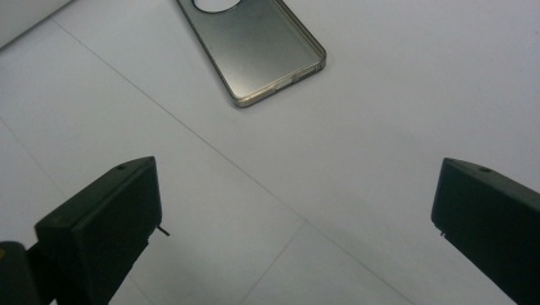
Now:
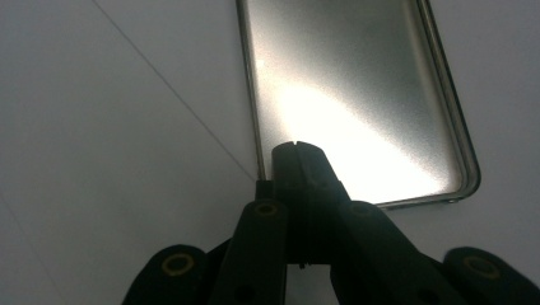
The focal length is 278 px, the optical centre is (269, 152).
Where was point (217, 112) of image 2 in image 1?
[174, 104]
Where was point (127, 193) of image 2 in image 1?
[123, 154]
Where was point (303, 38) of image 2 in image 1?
[221, 61]
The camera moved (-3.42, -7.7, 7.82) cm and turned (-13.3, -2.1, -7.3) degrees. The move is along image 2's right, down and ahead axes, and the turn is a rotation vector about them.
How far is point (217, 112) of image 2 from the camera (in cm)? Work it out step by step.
In image 1: (174, 104)
Lens distortion: small
With the camera's turn undone = (174, 104) rotated by (13.3, 2.1, 7.3) degrees = (190, 22)
Shift in y = 22 - 112 = -90 px
Pixels from centre = 22 - 152 = -130 px
Depth = (focal length * move down - pixels from centre * move ahead) / shift = (278 * (-7.7) - (-130) * 7.82) / (-90) = (-2140.6 - (-1016.6)) / (-90) = -1124 / (-90) = 12.5 cm
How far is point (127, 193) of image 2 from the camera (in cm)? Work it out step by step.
In image 1: (123, 154)
Lens distortion: small
With the camera's turn undone = (123, 154) rotated by (13.3, 2.1, 7.3) degrees = (136, 71)
Shift in y = 71 - 193 = -122 px
Pixels from centre = 71 - 152 = -81 px
Depth = (focal length * move down - pixels from centre * move ahead) / shift = (278 * (-7.7) - (-81) * 7.82) / (-122) = (-2140.6 - (-633.42)) / (-122) = -1507.18 / (-122) = 12.4 cm
